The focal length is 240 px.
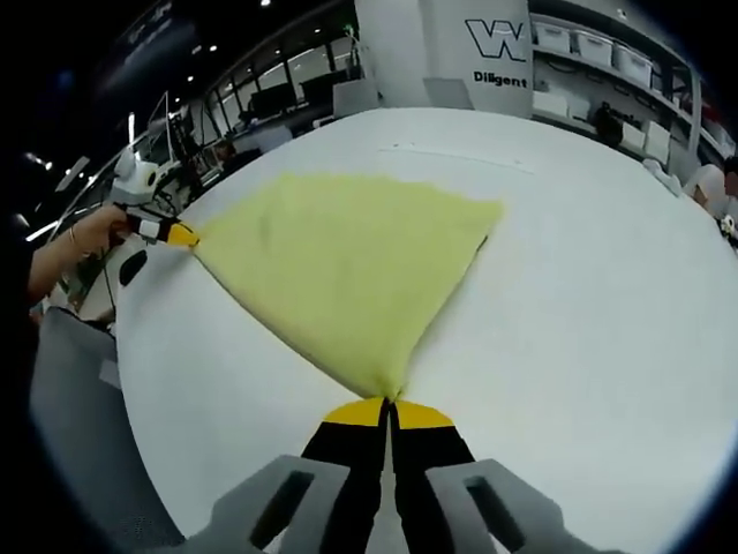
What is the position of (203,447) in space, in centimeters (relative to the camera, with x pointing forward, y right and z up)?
(11.0, -12.7, -11.2)

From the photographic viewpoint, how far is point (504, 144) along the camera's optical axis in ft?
1.262

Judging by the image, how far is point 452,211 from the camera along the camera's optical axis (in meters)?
0.222

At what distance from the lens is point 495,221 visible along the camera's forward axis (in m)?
0.217

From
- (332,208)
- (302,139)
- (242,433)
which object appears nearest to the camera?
(242,433)

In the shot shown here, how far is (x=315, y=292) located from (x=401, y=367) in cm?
8.6

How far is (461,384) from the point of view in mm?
126

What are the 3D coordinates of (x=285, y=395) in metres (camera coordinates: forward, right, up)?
(0.135, -0.062, -0.067)

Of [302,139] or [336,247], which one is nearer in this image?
[336,247]

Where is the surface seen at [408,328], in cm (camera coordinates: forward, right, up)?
(14.5, 1.6, -2.3)

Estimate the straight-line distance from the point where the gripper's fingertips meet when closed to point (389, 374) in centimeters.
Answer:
1.2

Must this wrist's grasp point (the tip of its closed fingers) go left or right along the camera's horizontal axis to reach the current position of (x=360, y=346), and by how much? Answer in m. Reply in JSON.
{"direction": "left", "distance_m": 0.025}

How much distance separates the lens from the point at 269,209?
294mm

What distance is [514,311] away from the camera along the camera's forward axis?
0.150 metres

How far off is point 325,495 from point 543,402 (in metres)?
0.125

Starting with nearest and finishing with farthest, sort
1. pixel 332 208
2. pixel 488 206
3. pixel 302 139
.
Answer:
pixel 488 206, pixel 332 208, pixel 302 139

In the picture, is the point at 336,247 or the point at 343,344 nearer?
the point at 343,344

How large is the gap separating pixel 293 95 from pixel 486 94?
214.0 centimetres

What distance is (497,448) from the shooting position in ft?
0.320

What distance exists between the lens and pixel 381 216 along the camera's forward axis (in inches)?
9.00

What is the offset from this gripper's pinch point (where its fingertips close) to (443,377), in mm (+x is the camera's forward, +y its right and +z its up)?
(2, 23, 5)

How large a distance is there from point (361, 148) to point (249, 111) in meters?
2.617

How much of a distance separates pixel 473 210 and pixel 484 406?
18.4 cm

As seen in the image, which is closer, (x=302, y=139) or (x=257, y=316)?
(x=257, y=316)

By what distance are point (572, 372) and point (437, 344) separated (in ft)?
0.306

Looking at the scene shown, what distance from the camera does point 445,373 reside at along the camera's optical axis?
132 mm

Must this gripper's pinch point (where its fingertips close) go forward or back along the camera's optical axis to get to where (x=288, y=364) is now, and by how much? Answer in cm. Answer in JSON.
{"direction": "forward", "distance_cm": 2.2}
